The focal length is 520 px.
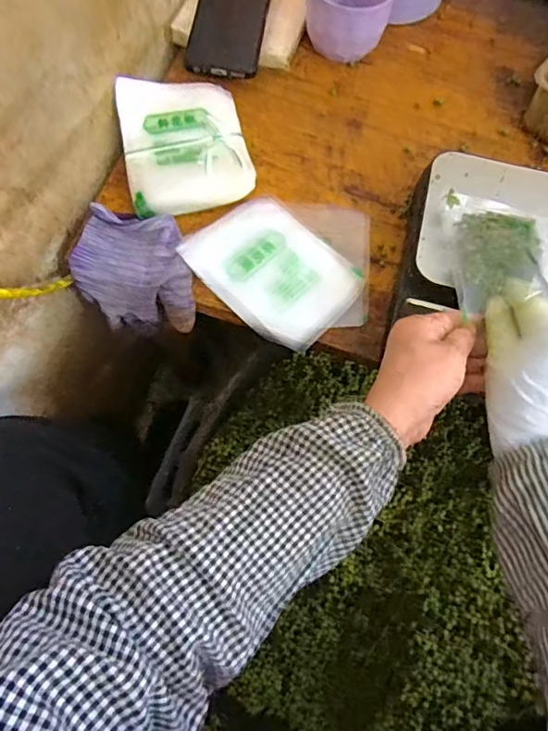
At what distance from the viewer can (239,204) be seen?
49.5cm

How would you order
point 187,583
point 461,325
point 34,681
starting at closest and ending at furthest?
point 34,681
point 187,583
point 461,325

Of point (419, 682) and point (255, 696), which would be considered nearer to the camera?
point (419, 682)

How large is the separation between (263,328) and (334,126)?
260 mm

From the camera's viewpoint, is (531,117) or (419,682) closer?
(419,682)

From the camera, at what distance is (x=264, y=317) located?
0.456 meters

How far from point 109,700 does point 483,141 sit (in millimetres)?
587

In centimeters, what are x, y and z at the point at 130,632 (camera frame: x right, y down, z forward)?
(-7.0, 13.0, 25.1)

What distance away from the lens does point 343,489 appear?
308 millimetres

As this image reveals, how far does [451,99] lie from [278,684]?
0.658 meters

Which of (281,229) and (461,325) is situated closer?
(461,325)

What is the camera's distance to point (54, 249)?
1.568ft

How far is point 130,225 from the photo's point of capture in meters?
0.472

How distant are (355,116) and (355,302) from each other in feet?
0.792

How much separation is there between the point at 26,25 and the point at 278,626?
0.566 meters

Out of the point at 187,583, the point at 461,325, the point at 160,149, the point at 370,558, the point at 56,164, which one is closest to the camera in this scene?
the point at 187,583

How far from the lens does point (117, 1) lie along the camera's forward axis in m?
0.458

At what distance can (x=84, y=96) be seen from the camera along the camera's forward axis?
45.9 centimetres

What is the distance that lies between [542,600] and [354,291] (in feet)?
0.888

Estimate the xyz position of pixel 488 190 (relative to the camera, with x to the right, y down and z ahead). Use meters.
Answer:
(0.192, -0.157, 0.462)

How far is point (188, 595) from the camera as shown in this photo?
268 mm

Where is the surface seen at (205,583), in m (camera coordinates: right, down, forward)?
(-0.036, 0.115, 0.272)

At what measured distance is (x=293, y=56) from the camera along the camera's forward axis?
574 millimetres
